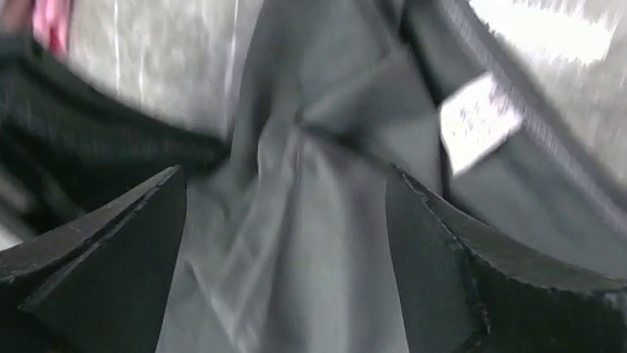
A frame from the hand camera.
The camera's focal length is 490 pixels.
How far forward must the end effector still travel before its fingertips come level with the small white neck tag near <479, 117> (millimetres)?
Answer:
34 mm
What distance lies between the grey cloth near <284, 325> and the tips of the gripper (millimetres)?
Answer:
136 mm
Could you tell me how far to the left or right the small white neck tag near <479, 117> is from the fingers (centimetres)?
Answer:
7.1 cm to the right
